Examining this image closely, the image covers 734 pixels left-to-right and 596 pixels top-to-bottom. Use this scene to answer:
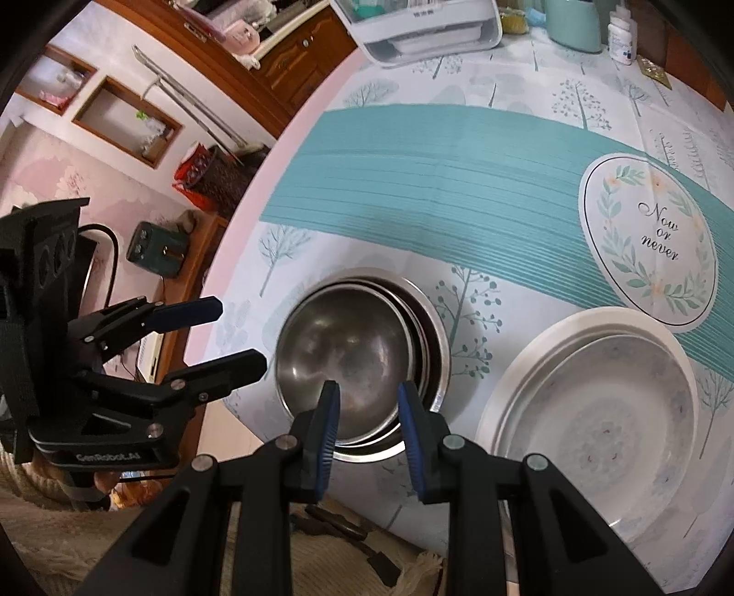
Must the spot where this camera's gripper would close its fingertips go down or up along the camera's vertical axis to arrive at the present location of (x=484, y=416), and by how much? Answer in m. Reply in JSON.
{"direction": "down", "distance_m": 0.039}

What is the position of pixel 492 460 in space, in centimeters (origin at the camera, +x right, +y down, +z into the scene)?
(3.8, 4.5, 7.3)

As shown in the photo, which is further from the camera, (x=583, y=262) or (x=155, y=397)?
(x=583, y=262)

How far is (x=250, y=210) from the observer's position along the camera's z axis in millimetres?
393

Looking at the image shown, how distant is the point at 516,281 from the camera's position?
216mm

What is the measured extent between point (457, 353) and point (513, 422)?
0.07 m

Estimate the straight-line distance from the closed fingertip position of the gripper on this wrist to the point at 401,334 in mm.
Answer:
56

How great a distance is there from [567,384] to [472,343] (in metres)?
0.09

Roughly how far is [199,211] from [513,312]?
1.55 metres

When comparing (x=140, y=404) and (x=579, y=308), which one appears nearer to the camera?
(x=140, y=404)

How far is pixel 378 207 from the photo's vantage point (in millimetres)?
290

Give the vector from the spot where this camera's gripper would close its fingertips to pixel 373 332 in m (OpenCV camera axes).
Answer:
(0.002, -0.025, 0.063)

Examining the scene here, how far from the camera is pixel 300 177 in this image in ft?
1.18

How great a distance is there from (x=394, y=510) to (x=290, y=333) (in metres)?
0.19

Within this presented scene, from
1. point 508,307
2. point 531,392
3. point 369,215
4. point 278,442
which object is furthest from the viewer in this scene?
point 369,215

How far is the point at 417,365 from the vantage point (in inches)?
6.70

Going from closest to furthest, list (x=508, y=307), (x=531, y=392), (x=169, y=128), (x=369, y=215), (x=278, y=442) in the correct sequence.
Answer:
(x=278, y=442), (x=531, y=392), (x=508, y=307), (x=369, y=215), (x=169, y=128)

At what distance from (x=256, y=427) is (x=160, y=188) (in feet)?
4.80

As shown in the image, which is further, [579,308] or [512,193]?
[512,193]

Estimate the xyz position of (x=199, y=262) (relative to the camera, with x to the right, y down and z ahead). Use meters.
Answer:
(-0.792, -0.251, 1.129)

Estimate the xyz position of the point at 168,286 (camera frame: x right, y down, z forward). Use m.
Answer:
(-1.051, -0.156, 1.197)

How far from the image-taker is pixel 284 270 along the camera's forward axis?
0.33 m

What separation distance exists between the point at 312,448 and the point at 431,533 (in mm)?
207

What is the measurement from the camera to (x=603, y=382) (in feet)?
0.50

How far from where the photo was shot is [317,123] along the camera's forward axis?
0.38 metres

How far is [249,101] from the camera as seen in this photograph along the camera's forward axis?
33.75 inches

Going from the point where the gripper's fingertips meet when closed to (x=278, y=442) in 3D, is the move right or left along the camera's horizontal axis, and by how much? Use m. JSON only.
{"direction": "left", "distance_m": 0.029}
